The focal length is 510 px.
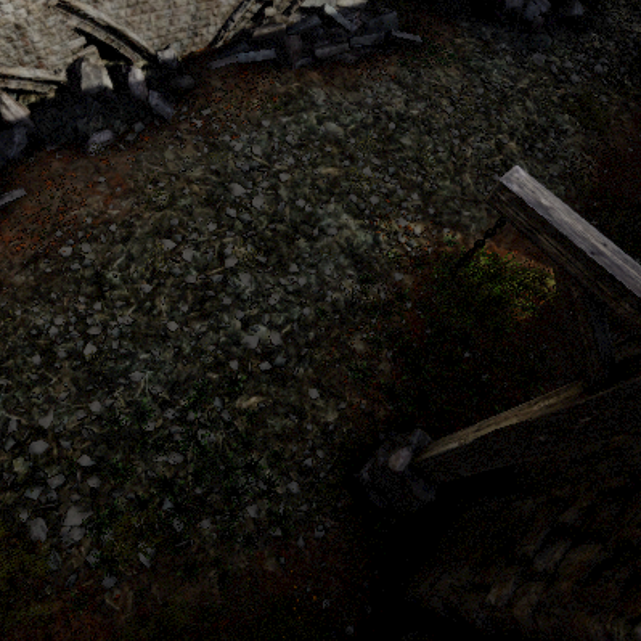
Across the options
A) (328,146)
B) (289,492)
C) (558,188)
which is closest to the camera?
(289,492)

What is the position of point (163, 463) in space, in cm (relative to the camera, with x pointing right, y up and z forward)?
(-186, -164, 631)

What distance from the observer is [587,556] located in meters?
3.78

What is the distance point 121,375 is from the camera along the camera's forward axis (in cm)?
653

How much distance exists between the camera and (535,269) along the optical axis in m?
8.31

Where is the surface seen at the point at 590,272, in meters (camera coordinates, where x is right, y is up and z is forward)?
(1.41, 0.27, 2.71)

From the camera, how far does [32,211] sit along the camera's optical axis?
23.3ft

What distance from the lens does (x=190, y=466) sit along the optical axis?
6367 millimetres

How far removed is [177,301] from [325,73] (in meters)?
5.13

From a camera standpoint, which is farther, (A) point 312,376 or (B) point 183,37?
(B) point 183,37

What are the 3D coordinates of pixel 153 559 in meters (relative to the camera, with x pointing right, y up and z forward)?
(-1.83, -2.56, 5.99)

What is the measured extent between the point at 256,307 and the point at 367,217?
237cm

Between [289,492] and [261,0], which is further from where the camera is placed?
[261,0]

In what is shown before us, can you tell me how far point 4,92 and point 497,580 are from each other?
342 inches

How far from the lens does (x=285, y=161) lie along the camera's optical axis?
319 inches

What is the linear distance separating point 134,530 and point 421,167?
6780mm

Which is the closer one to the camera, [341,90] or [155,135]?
[155,135]

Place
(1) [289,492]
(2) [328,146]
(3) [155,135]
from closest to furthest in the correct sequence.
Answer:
(1) [289,492]
(3) [155,135]
(2) [328,146]

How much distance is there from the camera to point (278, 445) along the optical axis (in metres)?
6.60

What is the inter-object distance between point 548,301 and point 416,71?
4.87 metres

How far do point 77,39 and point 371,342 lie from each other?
6301mm

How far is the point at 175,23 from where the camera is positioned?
311 inches

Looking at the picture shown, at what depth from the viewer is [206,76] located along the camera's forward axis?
27.6ft
